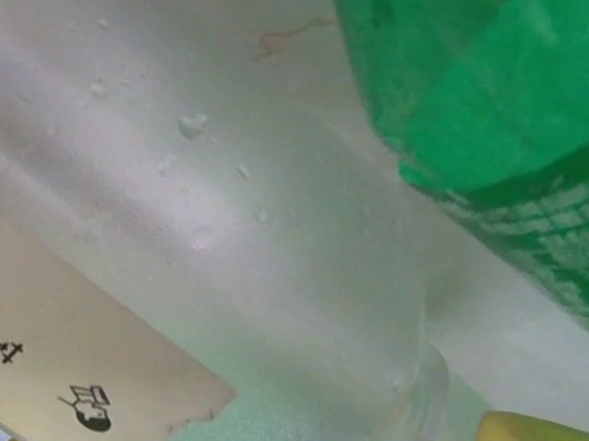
The camera sees the frosted bottle at 243,238 at a depth of 7 centimetres.
The distance separating pixel 196,331 and the frosted bottle at 243,238 is roughly 1 centimetre.
Between pixel 384,340 and pixel 571,361, the object deeper in the scene is pixel 571,361.
The camera's distance to pixel 470,413 comes out to 10 centimetres.
The distance between the lens and pixel 216,281 is 7 centimetres.
The camera sees pixel 145,250 at a depth of 6 centimetres.
The depth of pixel 196,331 is 7 centimetres.
